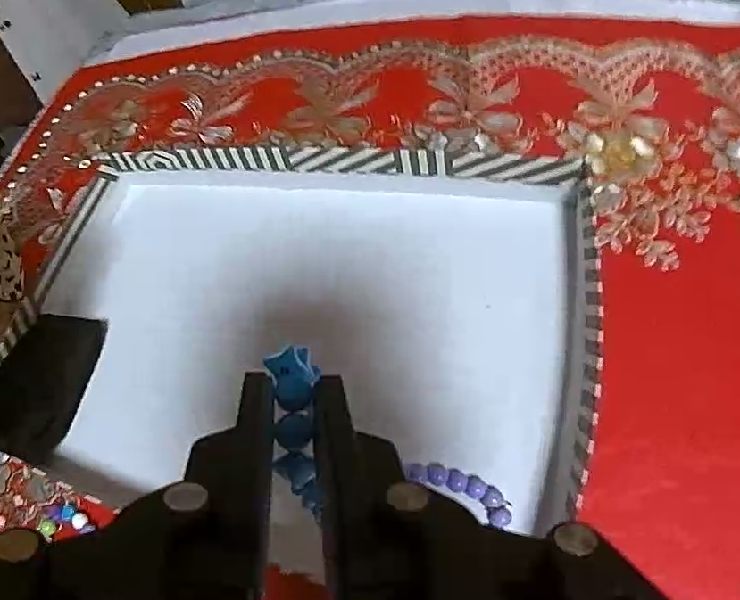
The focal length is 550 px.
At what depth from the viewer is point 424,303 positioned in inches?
11.61

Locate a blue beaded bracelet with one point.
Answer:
(291, 379)

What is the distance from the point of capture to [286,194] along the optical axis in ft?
1.155

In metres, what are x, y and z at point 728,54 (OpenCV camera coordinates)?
(0.312, -0.191, 0.353)

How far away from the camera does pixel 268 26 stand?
482mm

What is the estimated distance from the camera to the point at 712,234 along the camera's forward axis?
28.3cm

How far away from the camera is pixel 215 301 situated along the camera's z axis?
320 mm

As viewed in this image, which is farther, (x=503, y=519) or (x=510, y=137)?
(x=510, y=137)

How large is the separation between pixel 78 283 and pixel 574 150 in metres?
0.351

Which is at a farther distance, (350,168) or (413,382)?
(350,168)

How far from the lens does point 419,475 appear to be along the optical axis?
244mm

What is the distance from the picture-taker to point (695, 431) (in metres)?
0.233

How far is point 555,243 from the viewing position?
0.976 feet

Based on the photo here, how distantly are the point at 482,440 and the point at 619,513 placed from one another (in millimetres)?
78

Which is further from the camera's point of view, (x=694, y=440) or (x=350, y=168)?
(x=350, y=168)

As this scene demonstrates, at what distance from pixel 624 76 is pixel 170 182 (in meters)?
0.356

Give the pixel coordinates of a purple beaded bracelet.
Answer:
[467, 487]

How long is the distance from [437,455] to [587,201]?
148 millimetres

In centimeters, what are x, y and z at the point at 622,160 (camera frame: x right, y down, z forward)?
(16.8, -8.6, 32.3)
